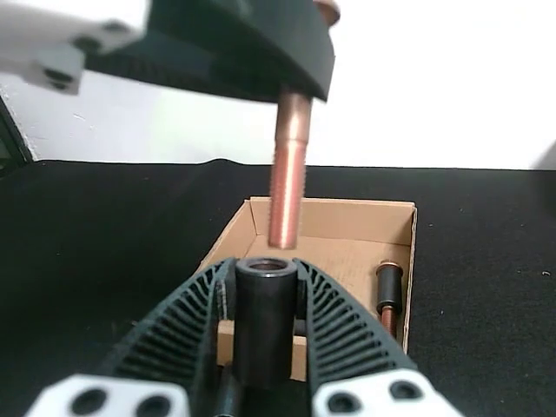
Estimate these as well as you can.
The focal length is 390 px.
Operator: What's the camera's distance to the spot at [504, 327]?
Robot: about 0.258 m
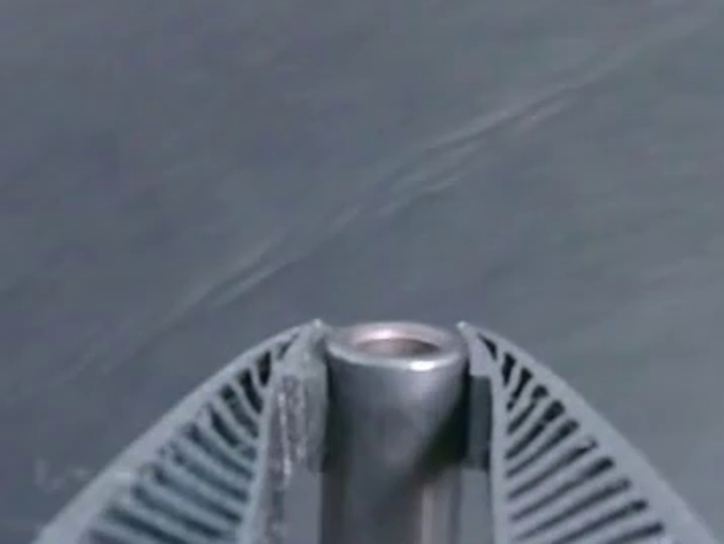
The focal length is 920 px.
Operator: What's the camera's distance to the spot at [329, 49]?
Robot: about 0.356 m
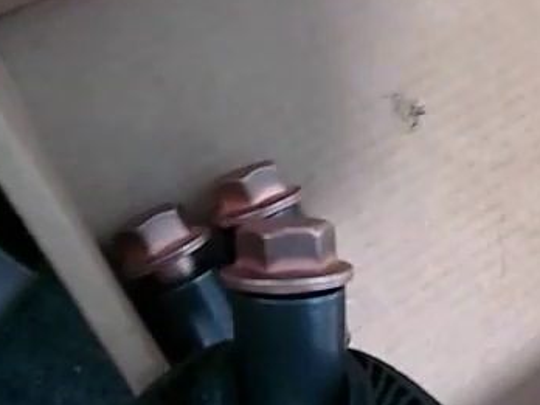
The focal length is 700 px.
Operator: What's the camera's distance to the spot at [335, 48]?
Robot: about 0.175 m
